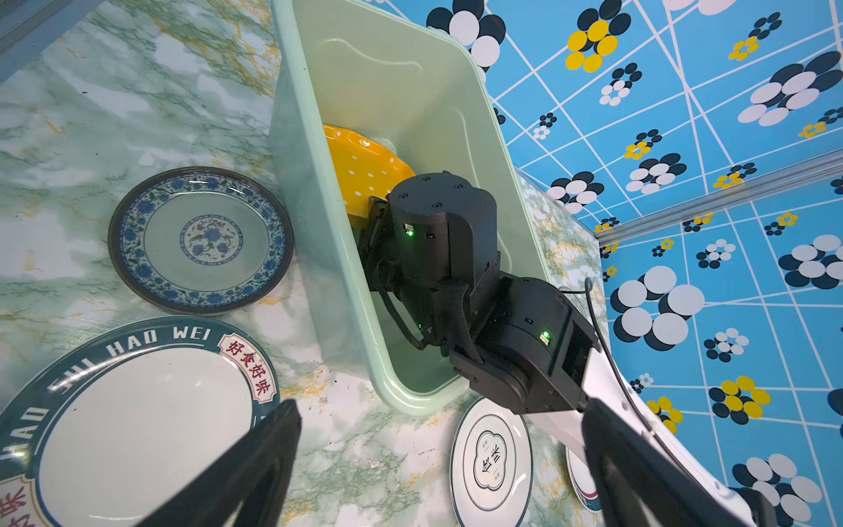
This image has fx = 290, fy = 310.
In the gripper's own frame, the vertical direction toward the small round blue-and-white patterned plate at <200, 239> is down.
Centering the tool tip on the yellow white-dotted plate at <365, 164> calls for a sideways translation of 0.11 m left.
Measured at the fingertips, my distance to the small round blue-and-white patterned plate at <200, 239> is 0.34 m.
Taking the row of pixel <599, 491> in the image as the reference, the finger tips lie above it.
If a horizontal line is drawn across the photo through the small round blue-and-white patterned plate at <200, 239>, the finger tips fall below it.
